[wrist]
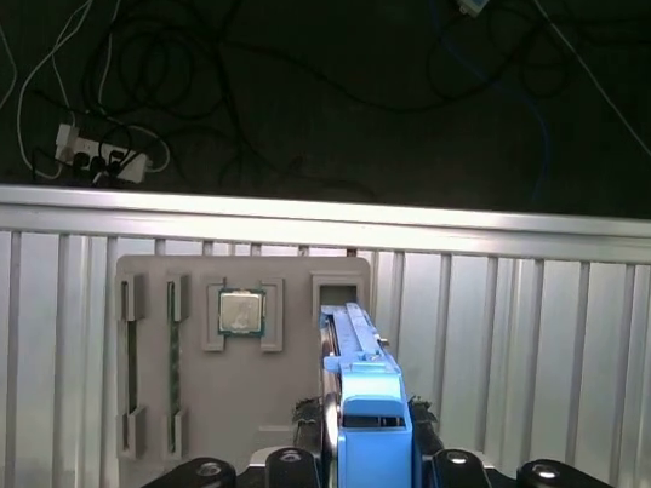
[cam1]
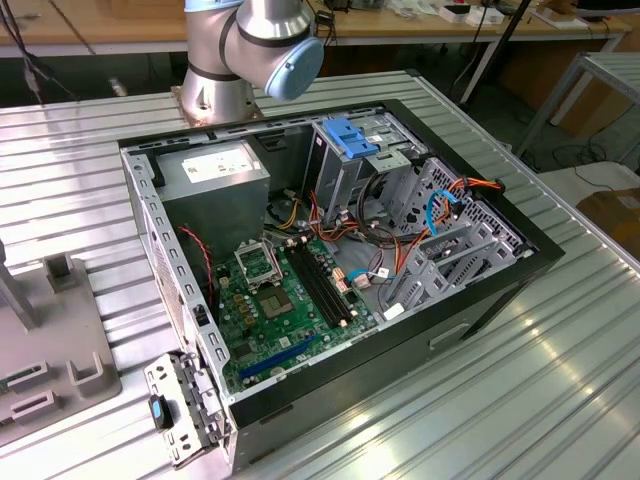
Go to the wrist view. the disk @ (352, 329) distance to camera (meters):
0.19
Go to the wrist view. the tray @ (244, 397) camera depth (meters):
0.39
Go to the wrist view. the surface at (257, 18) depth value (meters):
1.19
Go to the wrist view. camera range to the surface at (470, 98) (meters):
1.22
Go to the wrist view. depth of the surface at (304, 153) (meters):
1.21
